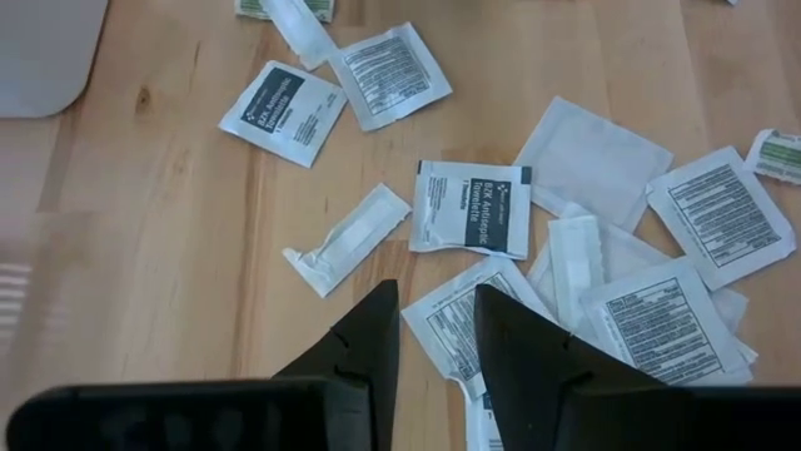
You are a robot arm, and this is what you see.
**Question:** gripper aperture needed for the creased packet at (x=471, y=217) (cm)? Roughly is fine.
**Answer:** 6 centimeters

**Question:** How long would a straight line from the small white paper packet at (x=710, y=201) to the plain white packet at (x=596, y=163) be (cm)? Roughly is fine.
**Answer:** 5 centimeters

